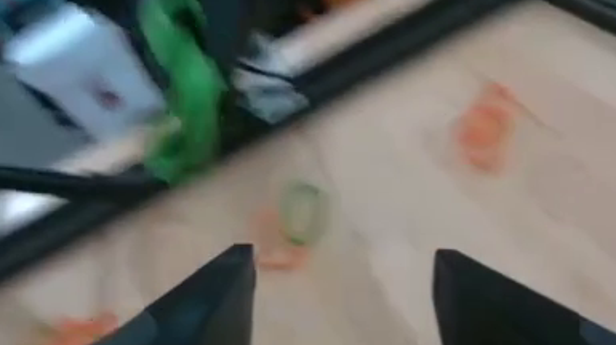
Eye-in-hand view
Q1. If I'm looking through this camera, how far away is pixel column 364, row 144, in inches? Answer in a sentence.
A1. The range from the camera to pixel column 364, row 144 is 20.3 in.

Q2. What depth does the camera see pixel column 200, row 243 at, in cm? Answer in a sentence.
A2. Pixel column 200, row 243 lies at roughly 50.6 cm from the camera.

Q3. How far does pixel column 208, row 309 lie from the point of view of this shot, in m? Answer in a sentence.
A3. Looking through the camera, pixel column 208, row 309 is about 0.073 m away.

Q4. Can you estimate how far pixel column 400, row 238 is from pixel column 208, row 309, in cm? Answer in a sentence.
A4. From pixel column 208, row 309 to pixel column 400, row 238 it is 35.7 cm.

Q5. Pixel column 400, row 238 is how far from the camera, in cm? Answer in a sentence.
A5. The estimated depth of pixel column 400, row 238 from the camera is 41.7 cm.

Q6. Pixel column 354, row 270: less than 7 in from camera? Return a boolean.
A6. False

